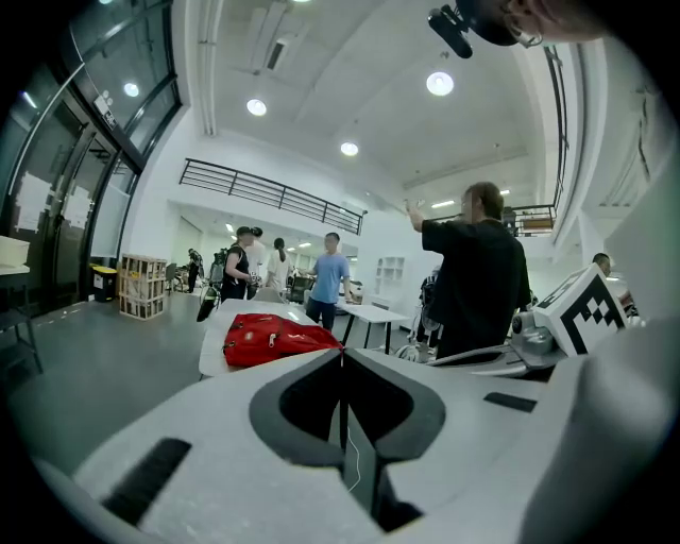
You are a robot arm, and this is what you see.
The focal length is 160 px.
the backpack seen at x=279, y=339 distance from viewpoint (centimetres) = 50
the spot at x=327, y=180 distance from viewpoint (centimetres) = 502
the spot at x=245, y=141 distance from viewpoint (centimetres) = 352
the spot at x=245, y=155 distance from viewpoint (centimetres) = 359
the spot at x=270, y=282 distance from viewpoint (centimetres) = 258
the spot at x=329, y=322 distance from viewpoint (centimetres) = 214
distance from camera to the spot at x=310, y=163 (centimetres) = 464
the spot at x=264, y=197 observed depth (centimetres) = 397
